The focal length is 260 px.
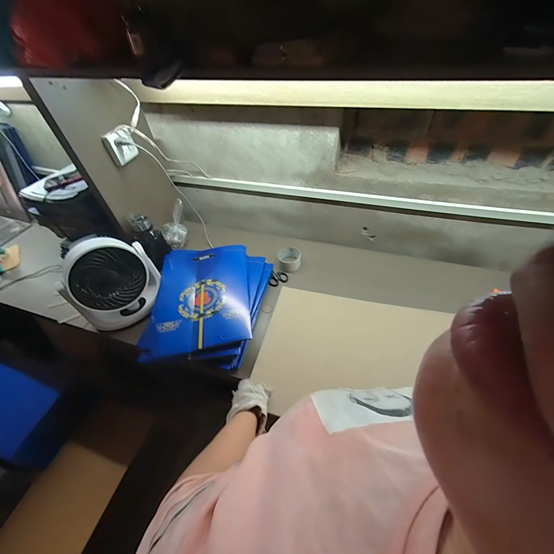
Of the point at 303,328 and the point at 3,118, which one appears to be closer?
the point at 303,328

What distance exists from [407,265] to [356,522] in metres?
0.96

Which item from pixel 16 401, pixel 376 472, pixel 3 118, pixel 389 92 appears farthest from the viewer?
pixel 3 118

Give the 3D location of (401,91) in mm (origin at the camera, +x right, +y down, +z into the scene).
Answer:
(286, -426, 602)

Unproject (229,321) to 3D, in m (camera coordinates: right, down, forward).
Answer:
(-0.141, 0.132, 0.769)

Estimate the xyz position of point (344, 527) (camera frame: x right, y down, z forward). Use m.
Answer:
(0.036, 0.133, 0.139)

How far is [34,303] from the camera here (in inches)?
39.48

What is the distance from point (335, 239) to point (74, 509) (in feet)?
4.88

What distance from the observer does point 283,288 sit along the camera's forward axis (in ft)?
3.06

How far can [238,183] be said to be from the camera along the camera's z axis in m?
1.15

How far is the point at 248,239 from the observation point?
3.824ft

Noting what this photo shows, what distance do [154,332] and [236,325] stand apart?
0.25m

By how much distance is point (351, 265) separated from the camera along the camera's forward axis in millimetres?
974

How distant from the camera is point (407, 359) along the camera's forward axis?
866 mm

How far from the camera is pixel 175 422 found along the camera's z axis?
1.42 metres

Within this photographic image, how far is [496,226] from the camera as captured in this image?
935 mm

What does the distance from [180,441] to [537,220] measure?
1.81 metres

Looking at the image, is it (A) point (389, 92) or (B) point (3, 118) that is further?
(B) point (3, 118)

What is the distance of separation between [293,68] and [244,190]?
0.75 metres

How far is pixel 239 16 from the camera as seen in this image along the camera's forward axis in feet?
2.57

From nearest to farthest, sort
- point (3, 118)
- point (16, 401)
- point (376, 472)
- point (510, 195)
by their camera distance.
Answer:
point (376, 472) → point (510, 195) → point (16, 401) → point (3, 118)

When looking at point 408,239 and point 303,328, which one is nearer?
point 303,328

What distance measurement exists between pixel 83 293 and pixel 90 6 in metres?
0.67
